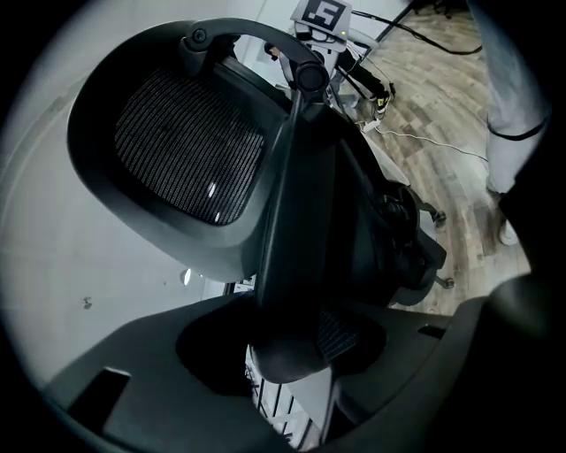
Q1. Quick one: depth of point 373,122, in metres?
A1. 1.093 metres.

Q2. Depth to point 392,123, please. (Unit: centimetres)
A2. 88.7 centimetres.

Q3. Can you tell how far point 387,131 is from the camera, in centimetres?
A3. 93.9 centimetres.

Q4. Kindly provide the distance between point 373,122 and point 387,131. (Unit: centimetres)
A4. 27.7 centimetres.

